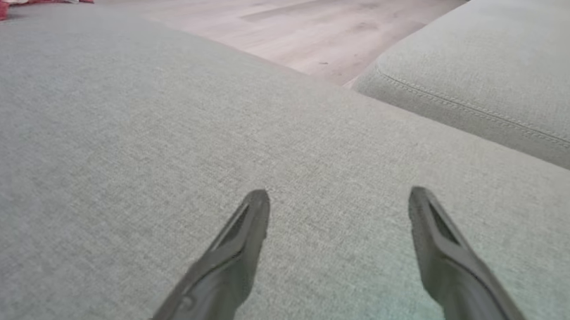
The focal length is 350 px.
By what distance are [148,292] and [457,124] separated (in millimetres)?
374

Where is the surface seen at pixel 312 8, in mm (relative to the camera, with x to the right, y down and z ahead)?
(156, -860, 1991)

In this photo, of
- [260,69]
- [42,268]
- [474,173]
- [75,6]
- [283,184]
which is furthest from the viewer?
[75,6]

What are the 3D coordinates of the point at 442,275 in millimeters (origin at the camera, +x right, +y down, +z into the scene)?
(36, 27, 75)

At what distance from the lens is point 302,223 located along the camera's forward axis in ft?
0.469

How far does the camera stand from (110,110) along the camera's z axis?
0.209 metres

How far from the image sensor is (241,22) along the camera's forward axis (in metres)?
1.648

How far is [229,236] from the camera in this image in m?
0.092

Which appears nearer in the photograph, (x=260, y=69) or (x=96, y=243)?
(x=96, y=243)

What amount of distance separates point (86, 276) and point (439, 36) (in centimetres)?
54.6

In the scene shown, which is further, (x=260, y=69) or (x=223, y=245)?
(x=260, y=69)

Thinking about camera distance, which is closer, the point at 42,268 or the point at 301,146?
the point at 42,268

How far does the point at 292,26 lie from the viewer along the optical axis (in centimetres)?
168.1

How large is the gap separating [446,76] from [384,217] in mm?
330

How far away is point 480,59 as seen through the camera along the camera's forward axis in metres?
0.433

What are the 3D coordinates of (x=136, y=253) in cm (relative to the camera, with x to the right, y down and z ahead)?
(-5.2, 3.3, 12.8)

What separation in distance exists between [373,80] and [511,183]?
0.286 metres

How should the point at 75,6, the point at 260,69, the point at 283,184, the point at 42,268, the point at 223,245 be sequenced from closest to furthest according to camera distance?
the point at 223,245, the point at 42,268, the point at 283,184, the point at 260,69, the point at 75,6

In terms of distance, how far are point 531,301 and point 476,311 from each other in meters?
0.083

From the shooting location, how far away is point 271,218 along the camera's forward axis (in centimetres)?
14.5

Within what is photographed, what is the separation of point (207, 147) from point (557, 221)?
185 millimetres

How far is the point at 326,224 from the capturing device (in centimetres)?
14.3

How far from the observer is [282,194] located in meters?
0.157
